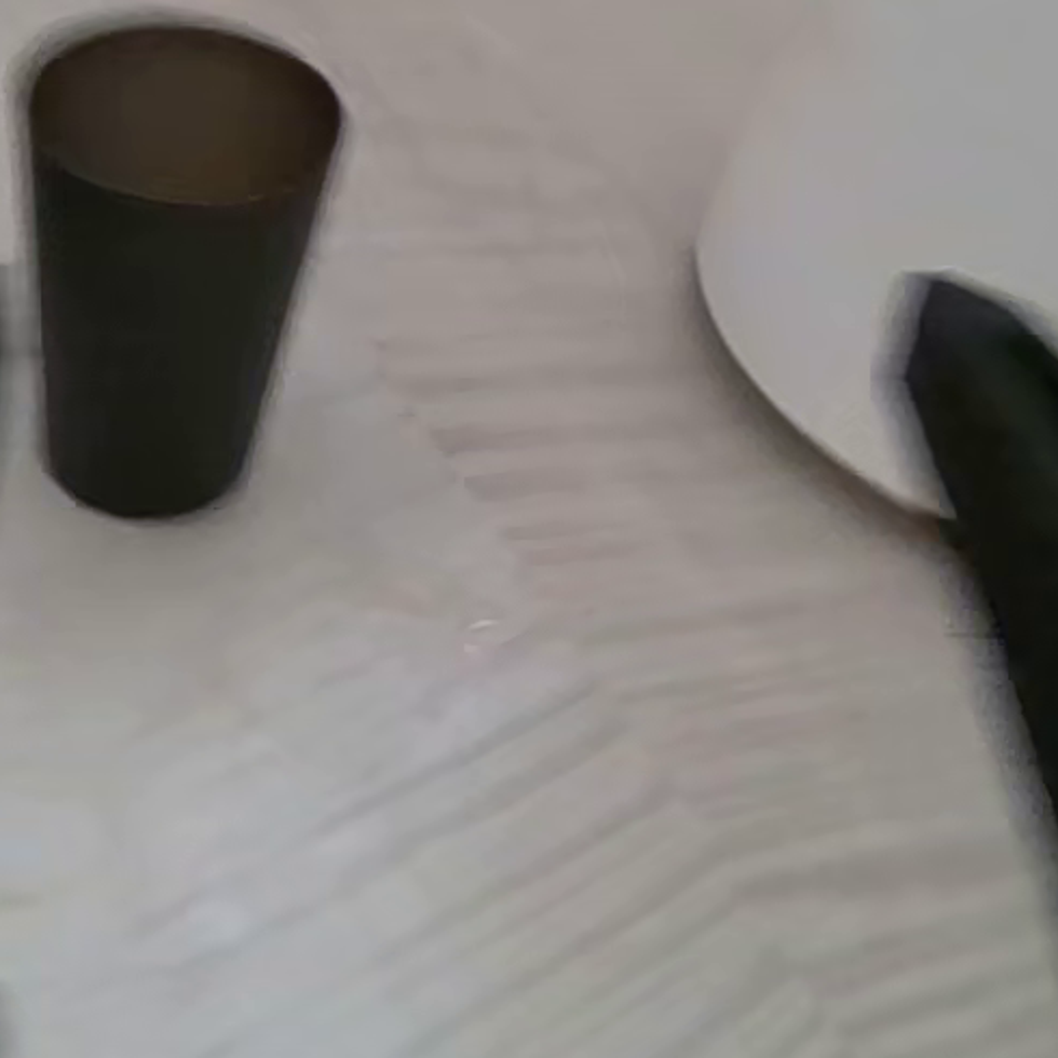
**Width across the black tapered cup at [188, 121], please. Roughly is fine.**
around 0.06 m

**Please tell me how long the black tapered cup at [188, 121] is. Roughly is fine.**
around 0.13 m

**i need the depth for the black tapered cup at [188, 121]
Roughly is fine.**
around 0.35 m

